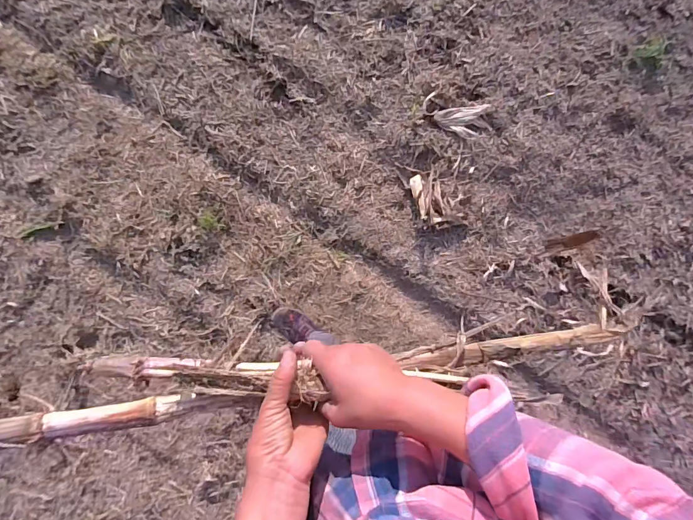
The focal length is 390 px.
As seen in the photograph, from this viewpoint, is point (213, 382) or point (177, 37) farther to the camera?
point (177, 37)

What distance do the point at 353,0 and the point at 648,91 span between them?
0.93 metres

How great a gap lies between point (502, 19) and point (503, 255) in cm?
72.8

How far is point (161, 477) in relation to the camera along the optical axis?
112.2 cm

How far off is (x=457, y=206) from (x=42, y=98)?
1.27 m

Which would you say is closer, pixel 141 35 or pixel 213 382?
pixel 213 382

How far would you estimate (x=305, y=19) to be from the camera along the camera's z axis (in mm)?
1173

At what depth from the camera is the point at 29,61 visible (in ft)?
3.75

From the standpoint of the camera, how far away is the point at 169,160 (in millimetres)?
1201

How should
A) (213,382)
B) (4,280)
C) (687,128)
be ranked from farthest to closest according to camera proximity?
(4,280), (687,128), (213,382)

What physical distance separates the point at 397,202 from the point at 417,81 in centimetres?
38.2

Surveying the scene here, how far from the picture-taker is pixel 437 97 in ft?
3.81

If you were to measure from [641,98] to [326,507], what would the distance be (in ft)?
4.42

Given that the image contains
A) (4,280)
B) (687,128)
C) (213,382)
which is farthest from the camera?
(4,280)

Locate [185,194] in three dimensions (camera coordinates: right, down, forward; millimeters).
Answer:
(-490, -205, 1202)

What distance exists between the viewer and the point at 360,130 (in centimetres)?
120.8

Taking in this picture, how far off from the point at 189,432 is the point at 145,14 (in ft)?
4.06

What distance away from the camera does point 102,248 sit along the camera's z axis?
118.3cm

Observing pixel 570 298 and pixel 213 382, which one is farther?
pixel 570 298

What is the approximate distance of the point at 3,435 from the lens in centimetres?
36.3

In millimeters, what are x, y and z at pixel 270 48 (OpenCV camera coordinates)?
(-231, -654, 1173)

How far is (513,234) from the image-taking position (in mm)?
1171

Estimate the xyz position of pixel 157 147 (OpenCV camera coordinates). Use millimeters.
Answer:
(-573, -348, 1196)
